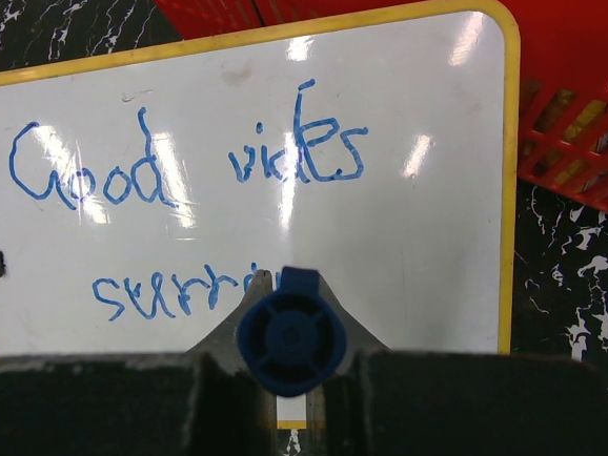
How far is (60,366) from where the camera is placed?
0.034 metres

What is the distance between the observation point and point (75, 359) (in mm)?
35

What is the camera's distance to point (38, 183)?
0.672 ft

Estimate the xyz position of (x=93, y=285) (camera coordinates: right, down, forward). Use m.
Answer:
(-0.115, 0.031, 0.221)

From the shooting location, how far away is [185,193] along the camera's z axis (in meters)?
0.199

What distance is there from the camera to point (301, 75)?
176 millimetres

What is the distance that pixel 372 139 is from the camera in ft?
0.592

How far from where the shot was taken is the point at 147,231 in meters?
0.207

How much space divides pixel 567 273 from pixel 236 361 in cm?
25.8

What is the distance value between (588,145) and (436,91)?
98 millimetres

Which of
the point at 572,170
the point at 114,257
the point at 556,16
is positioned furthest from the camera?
the point at 572,170

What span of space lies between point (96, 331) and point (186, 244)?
0.081 m

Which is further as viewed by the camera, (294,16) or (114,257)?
(294,16)

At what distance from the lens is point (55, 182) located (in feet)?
0.668

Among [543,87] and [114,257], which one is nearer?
[543,87]

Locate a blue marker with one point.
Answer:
(291, 337)

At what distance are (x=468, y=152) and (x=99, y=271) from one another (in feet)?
0.632

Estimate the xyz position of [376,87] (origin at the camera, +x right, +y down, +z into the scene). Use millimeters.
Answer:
(30, -59, 174)
